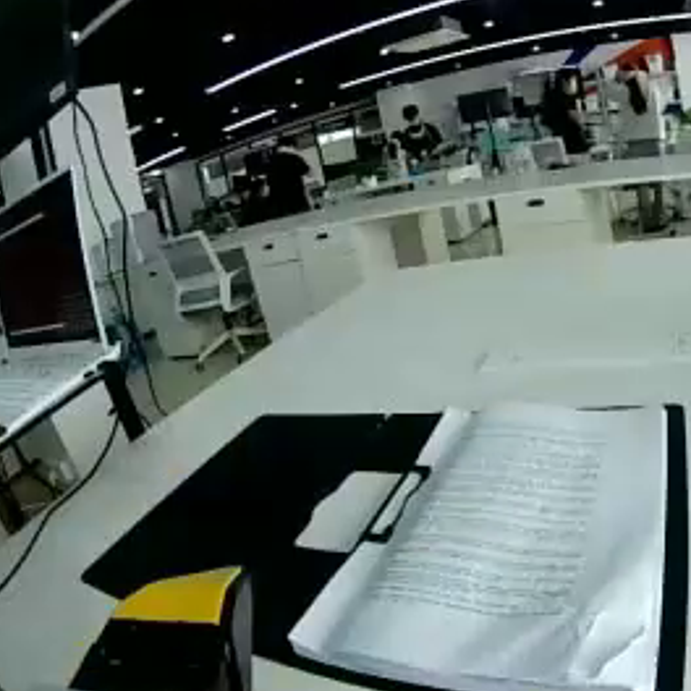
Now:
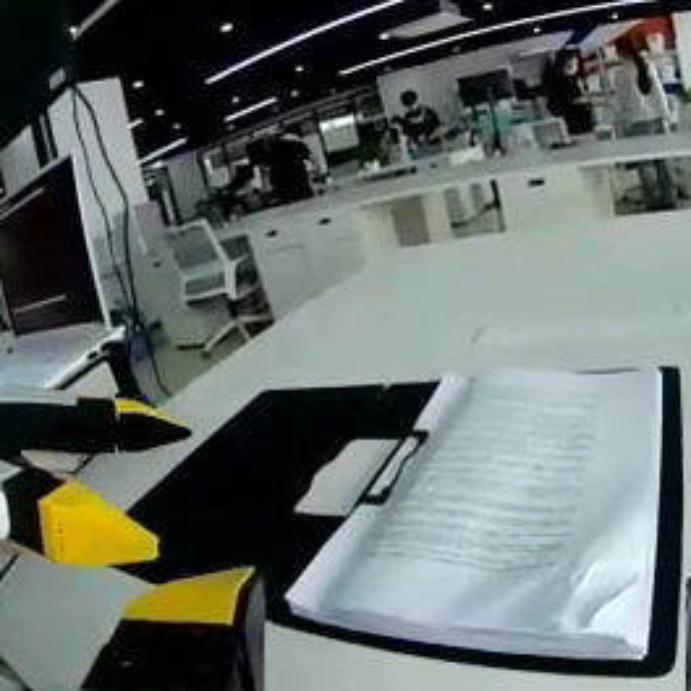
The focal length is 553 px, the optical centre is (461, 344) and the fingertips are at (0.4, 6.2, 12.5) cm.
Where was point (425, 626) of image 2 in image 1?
[431, 672]
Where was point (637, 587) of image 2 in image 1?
[644, 638]
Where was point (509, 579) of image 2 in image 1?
[516, 626]
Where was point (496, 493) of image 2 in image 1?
[501, 535]
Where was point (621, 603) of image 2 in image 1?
[629, 654]
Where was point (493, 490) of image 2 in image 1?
[498, 532]
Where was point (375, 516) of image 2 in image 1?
[378, 556]
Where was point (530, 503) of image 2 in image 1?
[535, 547]
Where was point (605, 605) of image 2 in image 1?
[613, 657]
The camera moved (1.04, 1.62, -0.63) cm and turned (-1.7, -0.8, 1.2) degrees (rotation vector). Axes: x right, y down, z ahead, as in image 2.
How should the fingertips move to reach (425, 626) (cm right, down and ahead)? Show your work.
Same point in image 1: (431, 672)
Lens distortion: too large to triangulate
Depth ~ 27.1 cm
Right of the camera ~ -2.0 cm
Down from the camera ~ 15.3 cm
From the fingertips = (right, down, depth) - fingertips = (-2.0, 15.3, 27.1) - (0.4, 6.2, 12.5) = (-2.4, 9.1, 14.6) cm
Would the fingertips close on that exact spot? no
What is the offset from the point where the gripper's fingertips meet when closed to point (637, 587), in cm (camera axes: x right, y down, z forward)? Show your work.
Same point in image 1: (644, 638)
Lens distortion: too large to triangulate
Depth ~ 26.2 cm
Right of the camera ~ 9.3 cm
Down from the camera ~ 12.9 cm
From the fingertips = (right, down, depth) - fingertips = (9.3, 12.9, 26.2) - (0.4, 6.2, 12.5) = (8.9, 6.7, 13.7) cm
Would the fingertips close on that exact spot? no
